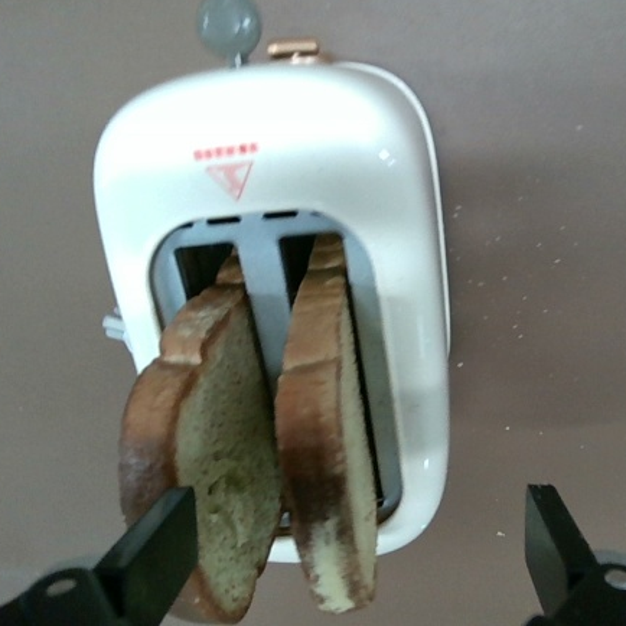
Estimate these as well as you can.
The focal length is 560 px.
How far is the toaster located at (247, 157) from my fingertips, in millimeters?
120

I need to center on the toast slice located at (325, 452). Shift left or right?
left

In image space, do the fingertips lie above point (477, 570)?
yes

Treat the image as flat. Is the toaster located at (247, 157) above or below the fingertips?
above

